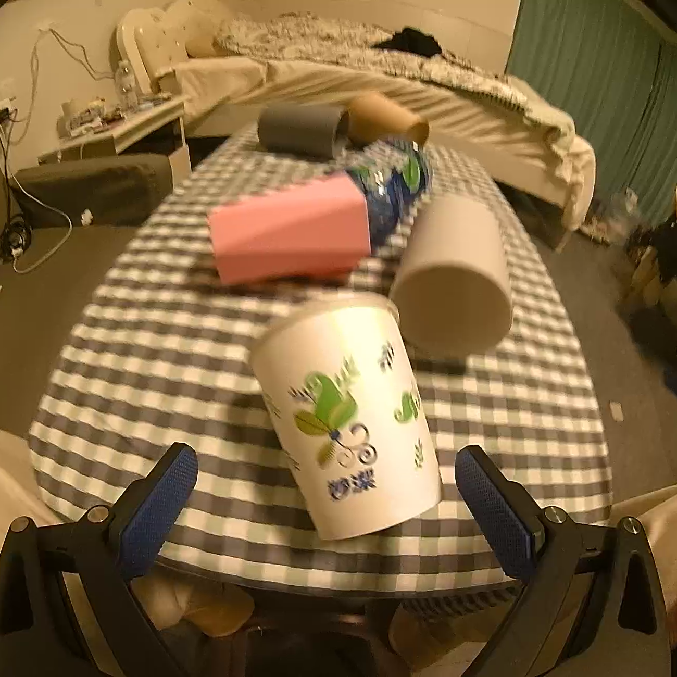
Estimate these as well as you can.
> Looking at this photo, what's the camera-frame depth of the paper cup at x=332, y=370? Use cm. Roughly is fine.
11 centimetres, roughly.
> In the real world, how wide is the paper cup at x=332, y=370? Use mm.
It's about 54 millimetres across.
